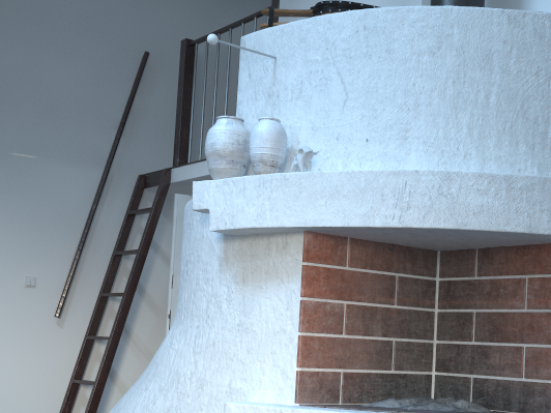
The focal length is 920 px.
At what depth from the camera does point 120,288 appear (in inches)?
298

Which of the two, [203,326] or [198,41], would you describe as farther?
[198,41]

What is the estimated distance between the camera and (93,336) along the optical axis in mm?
7141

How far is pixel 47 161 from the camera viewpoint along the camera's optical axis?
732 centimetres

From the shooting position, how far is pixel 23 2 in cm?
734

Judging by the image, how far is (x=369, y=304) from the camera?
3946 millimetres

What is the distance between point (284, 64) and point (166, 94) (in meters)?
4.03

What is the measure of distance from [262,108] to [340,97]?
0.43 m

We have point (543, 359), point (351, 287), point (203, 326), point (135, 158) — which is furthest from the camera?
point (135, 158)

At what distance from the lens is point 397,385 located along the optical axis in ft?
13.1

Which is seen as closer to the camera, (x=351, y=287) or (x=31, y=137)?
(x=351, y=287)

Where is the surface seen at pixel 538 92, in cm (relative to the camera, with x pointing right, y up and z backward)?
(106, 46, -368)

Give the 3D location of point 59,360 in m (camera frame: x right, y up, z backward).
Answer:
(-1.66, -1.20, -7.21)

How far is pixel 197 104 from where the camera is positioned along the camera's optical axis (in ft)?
26.7

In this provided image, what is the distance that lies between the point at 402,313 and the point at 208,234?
3.19ft

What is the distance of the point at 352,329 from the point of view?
3.87 meters

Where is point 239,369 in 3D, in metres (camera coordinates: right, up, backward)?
(-0.15, -0.70, -3.95)

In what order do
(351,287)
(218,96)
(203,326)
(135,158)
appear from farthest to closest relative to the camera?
(218,96) > (135,158) > (203,326) > (351,287)

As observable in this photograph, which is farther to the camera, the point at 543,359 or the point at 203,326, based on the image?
the point at 203,326

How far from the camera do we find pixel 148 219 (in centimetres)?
718

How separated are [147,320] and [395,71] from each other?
14.6 ft

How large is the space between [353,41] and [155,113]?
4.24 m

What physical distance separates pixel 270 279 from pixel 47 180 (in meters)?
3.86
